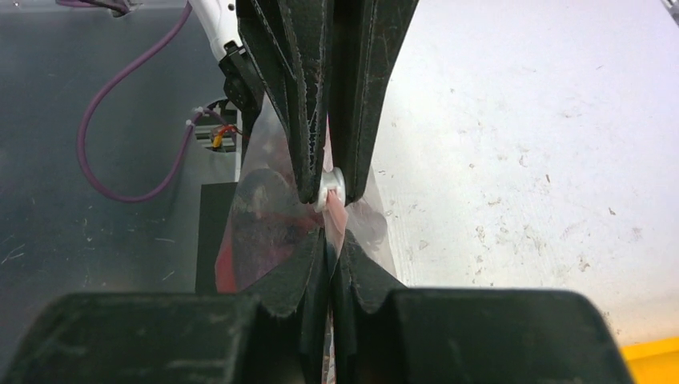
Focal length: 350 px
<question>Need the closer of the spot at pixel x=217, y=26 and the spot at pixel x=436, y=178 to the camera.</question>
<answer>the spot at pixel x=217, y=26</answer>
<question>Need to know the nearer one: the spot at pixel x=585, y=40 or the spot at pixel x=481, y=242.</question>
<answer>the spot at pixel x=481, y=242</answer>
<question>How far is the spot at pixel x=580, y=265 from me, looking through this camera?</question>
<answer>439 millimetres</answer>
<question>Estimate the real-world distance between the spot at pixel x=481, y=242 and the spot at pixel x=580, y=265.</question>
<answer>128 millimetres</answer>
